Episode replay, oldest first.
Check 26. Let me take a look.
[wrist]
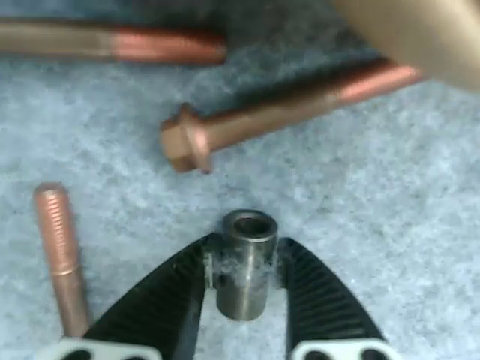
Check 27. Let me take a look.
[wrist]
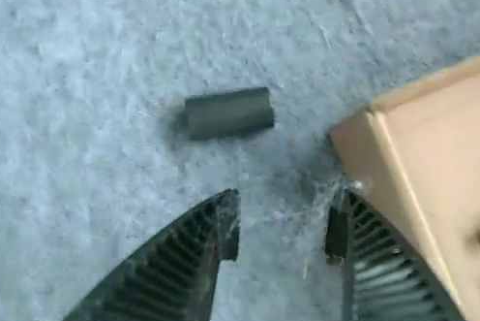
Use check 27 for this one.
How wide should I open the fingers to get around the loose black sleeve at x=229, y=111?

1.8 centimeters.

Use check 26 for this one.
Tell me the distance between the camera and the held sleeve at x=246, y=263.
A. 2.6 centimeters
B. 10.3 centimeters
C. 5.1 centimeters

B.

